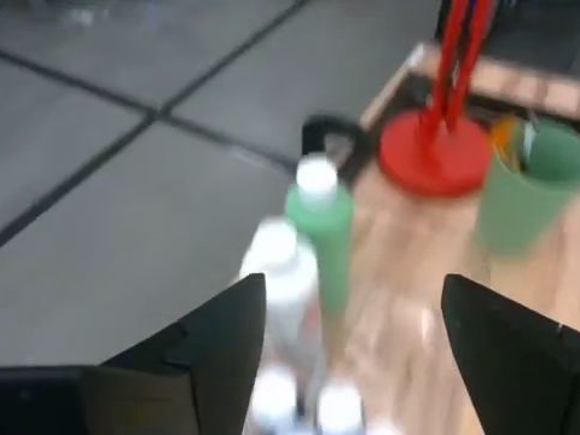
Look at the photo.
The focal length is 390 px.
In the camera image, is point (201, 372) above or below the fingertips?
In the camera image, point (201, 372) is below the fingertips.
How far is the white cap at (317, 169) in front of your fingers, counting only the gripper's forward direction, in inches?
About 6.7 inches along the axis.
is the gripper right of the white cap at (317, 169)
yep
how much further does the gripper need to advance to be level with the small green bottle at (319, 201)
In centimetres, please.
Approx. 16.1 centimetres.
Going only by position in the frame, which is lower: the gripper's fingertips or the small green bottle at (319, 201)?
In the frame, the gripper's fingertips appear lower than the small green bottle at (319, 201).
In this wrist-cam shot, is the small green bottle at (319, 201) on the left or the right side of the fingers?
Left, that's it.
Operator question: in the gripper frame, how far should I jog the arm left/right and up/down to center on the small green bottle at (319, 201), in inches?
It's 0.7 inches to the left and 0.9 inches down in the gripper's frame.
